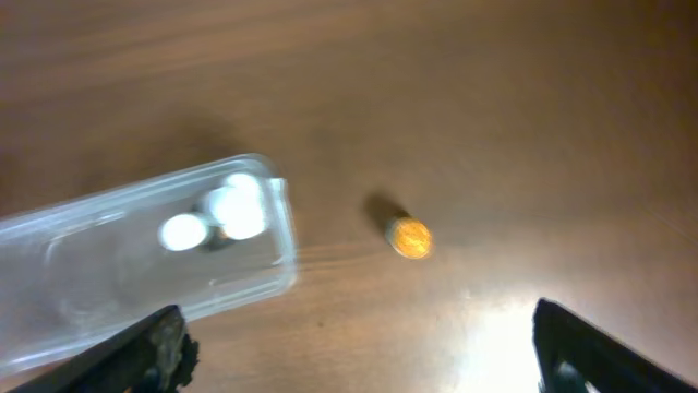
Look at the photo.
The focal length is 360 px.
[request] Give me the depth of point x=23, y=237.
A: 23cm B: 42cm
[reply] B
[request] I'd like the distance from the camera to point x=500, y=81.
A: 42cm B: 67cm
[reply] A
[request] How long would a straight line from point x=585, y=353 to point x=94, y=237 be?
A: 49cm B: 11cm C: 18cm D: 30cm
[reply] A
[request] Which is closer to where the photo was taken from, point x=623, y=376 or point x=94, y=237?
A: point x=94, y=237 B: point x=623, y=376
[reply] B
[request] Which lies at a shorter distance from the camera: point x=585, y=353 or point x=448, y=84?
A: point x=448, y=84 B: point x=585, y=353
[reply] B
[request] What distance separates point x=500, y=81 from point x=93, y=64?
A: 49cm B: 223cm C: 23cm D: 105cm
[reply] A
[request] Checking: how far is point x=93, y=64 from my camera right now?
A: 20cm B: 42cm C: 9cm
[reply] B
